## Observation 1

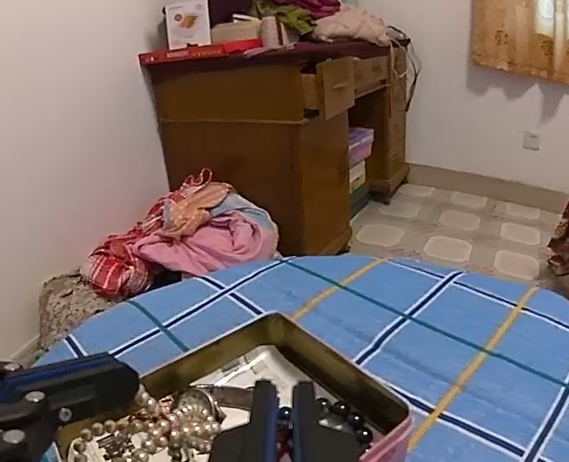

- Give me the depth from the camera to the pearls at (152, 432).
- 27.1 cm
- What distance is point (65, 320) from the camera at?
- 108.3 cm
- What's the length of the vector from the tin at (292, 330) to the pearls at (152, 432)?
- 13.1 cm
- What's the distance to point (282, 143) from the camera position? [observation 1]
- 124.2 cm
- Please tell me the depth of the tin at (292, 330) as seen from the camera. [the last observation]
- 32.4 cm
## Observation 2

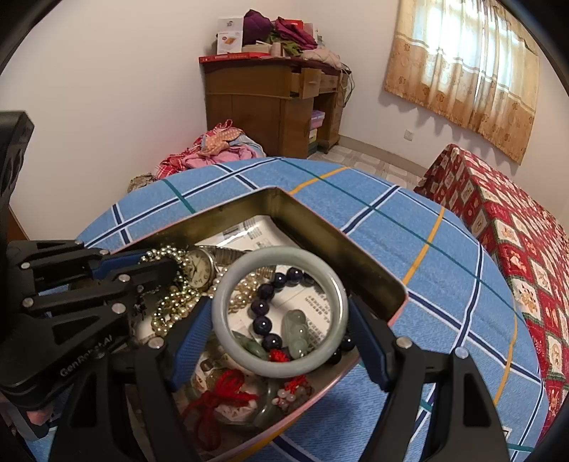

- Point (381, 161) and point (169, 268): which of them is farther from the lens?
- point (381, 161)
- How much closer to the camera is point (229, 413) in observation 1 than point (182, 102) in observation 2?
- 65.4 cm
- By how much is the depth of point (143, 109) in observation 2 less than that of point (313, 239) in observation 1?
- 64.3 cm
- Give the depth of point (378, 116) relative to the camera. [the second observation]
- 159.8 cm
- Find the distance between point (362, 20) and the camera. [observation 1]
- 147.4 cm
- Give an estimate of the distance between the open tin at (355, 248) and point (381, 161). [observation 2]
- 208.2 cm
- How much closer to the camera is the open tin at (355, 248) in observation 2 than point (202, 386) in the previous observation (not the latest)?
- 15.7 cm
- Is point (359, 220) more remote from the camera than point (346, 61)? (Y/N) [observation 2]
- N
